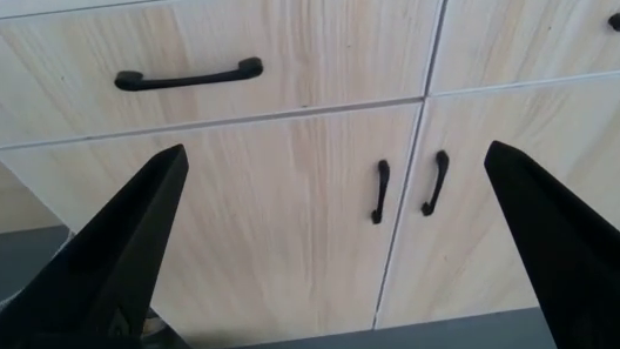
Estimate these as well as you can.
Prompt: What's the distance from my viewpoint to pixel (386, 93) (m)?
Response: 0.426 m

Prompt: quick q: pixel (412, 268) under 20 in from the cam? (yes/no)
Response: no

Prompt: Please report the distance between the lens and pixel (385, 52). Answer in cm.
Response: 38.1 cm

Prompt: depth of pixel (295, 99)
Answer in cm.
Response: 40.7 cm

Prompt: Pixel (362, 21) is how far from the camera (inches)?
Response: 13.7 in

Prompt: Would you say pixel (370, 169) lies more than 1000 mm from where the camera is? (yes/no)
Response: no

